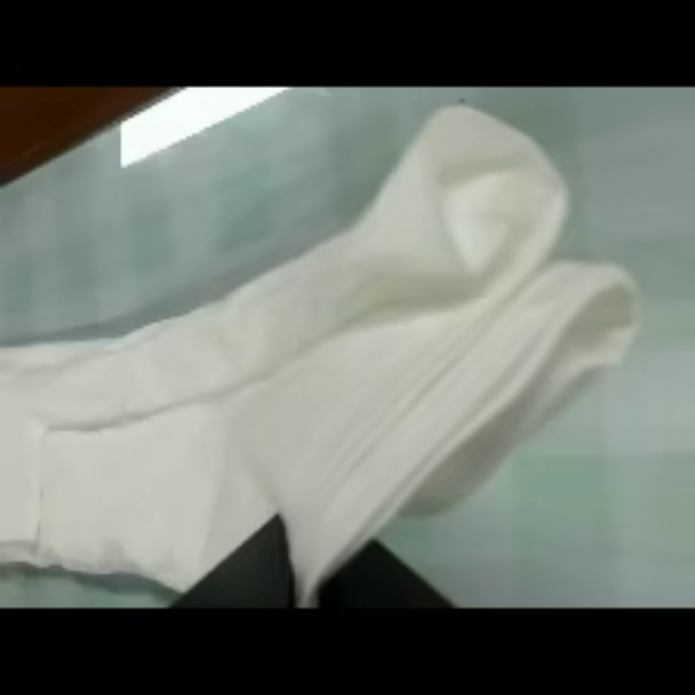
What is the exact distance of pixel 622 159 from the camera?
242 mm

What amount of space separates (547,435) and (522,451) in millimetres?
12

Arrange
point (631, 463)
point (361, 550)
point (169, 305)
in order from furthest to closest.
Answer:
point (169, 305) > point (631, 463) > point (361, 550)

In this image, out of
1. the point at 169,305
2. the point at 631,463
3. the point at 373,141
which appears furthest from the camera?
the point at 169,305

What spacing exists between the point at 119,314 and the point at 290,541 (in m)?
0.292

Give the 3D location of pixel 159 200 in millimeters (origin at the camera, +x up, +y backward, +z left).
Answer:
(105, -400, 80)

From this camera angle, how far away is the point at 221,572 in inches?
5.78

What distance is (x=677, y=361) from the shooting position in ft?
0.776

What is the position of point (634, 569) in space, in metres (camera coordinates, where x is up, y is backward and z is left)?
(-0.064, -0.251, -0.117)

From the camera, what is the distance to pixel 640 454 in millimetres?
246

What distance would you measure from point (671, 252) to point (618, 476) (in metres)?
0.078

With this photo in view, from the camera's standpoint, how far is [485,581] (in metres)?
0.288

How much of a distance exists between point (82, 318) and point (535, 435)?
0.301m

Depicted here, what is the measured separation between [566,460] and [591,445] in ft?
0.036

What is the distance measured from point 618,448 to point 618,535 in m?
0.031

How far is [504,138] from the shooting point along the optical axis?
27.3 centimetres

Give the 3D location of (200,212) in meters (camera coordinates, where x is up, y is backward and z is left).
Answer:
(0.093, -0.380, 0.054)

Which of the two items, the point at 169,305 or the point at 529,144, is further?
the point at 169,305

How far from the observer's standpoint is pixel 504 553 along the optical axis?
0.282m

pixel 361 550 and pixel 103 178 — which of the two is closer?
pixel 361 550

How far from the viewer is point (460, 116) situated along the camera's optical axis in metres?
0.283

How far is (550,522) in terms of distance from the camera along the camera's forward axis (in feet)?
0.882
